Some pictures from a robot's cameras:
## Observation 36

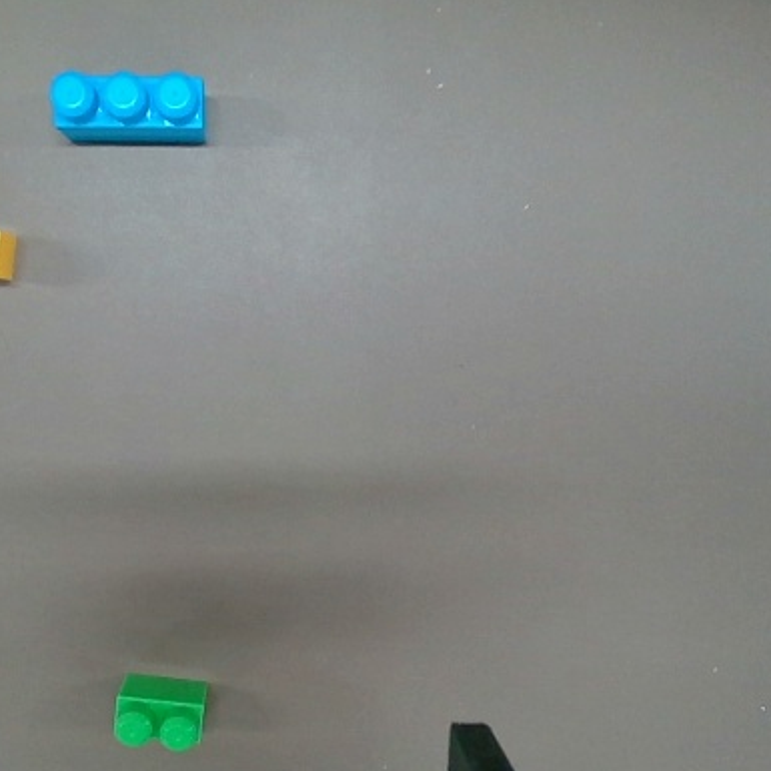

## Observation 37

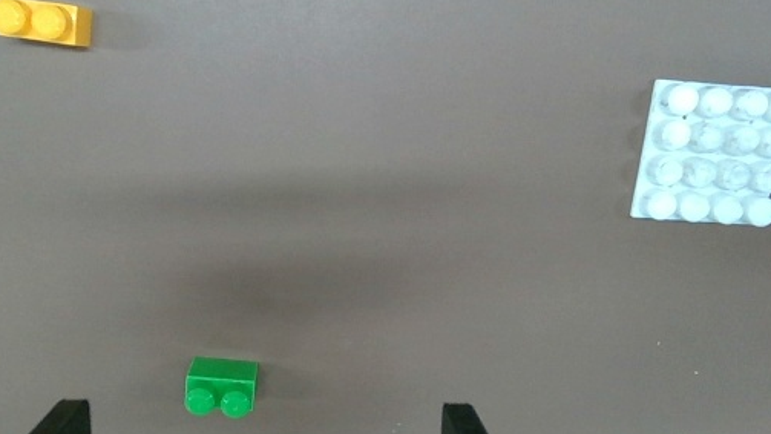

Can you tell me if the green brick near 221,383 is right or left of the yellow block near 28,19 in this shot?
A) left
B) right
B) right
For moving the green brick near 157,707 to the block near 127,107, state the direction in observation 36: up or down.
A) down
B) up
B) up
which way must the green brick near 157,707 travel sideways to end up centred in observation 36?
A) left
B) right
B) right
